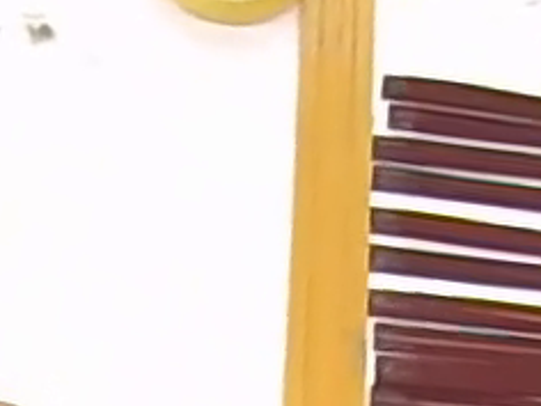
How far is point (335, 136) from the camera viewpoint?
2.324 feet

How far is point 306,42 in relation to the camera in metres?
0.73

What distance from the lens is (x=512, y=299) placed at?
71.0 cm

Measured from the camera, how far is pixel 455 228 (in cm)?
71.4

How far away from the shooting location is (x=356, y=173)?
70.3cm

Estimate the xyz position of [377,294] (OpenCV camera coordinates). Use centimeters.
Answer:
(5.6, 4.8, 67.8)

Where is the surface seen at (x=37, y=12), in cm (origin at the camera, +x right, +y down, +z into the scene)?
(-13.3, -10.9, 73.4)

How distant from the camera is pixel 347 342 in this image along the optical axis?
26.05 inches

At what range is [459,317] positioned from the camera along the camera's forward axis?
69.5cm

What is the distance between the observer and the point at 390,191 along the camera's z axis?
706 mm

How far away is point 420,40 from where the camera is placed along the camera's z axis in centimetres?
74.1

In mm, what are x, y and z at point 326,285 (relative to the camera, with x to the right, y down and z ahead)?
(29, 43, 673)
